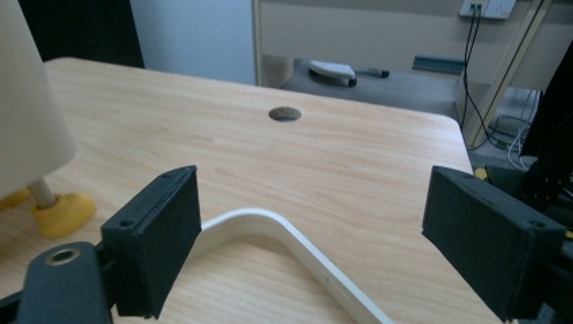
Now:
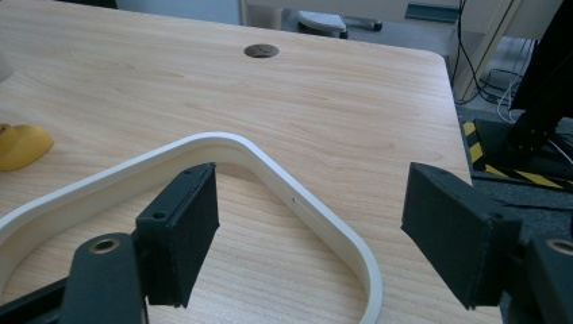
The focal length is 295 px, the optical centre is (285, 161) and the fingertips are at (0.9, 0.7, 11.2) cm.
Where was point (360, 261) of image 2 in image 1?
out of view
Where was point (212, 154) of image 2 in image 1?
[246, 227]
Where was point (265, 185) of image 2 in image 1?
[297, 260]
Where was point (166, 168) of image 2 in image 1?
[208, 242]
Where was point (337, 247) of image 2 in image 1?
out of view
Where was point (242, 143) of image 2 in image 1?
[274, 219]
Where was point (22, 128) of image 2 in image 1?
[71, 197]
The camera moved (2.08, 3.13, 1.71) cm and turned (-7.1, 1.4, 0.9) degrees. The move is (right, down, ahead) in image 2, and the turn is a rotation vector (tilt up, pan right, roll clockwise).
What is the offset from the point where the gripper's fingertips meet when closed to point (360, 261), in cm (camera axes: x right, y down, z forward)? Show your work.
Match in image 1: out of view, so can't triangulate
Depth ~ 15.7 cm
Right of the camera = (x - centre x) * depth / focal length = (360 - 285) * 15.7 / 295 = 4.0 cm
Down from the camera = (y - centre y) * depth / focal length = (261 - 161) * 15.7 / 295 = 5.3 cm
Offset = (right, down, depth) - fingertips = (4.0, 5.3, 15.7) - (0.9, 0.7, 11.2) = (3.1, 4.6, 4.5) cm
Between the fingers? no
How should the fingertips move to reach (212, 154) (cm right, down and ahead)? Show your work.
Match in image 1: (246, 227)
Lens distortion: small
Without the rotation = (246, 227) rotated by (7.1, -1.4, -0.9) degrees = (240, 190)
Disparity in y = 190 - 154 = 36 px
Pixels from centre = 190 - 161 = 29 px
Depth = (focal length * move down - pixels from centre * move ahead) / disparity = (295 * 3.13 - 29 * 1.71) / 36 = (923.35 - 49.59) / 36 = 873.76 / 36 = 24.3 cm
Right of the camera = (x - centre x) * depth / focal length = (212 - 285) * 24.3 / 295 = -6.0 cm
Down from the camera = (y - centre y) * depth / focal length = (154 - 161) * 24.3 / 295 = -0.6 cm
Offset = (right, down, depth) - fingertips = (-6.0, -0.6, 24.3) - (0.9, 0.7, 11.2) = (-6.9, -1.3, 13.1) cm
Between the fingers? no
